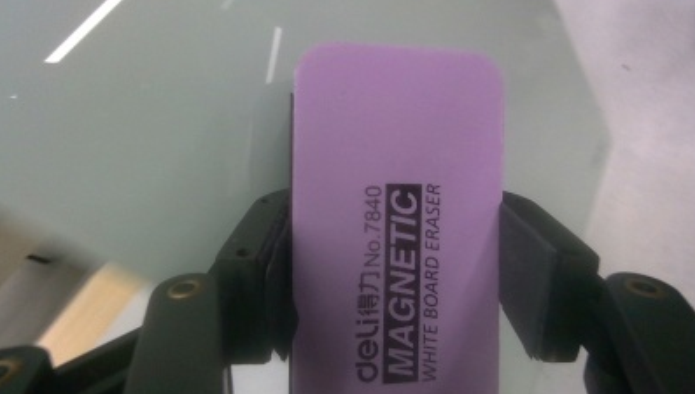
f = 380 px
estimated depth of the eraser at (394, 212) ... 8 cm.
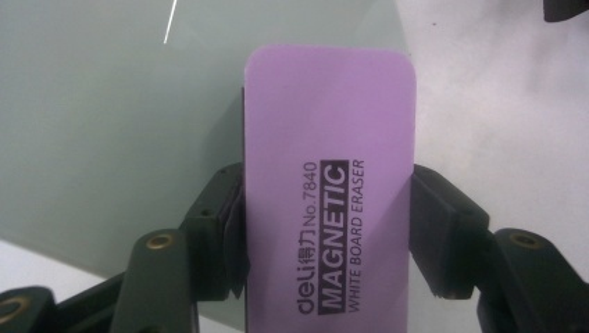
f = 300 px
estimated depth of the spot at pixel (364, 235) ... 8 cm.
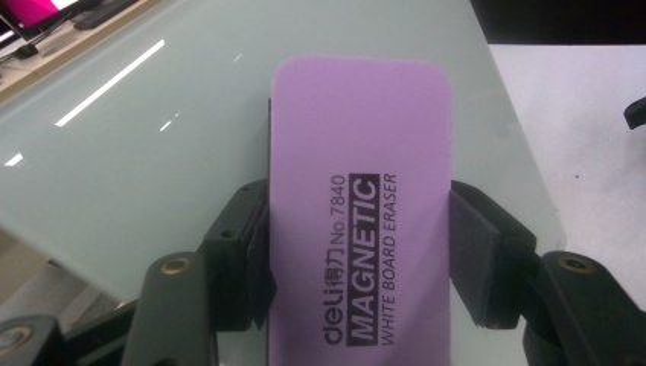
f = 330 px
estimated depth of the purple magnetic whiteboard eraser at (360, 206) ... 8 cm.
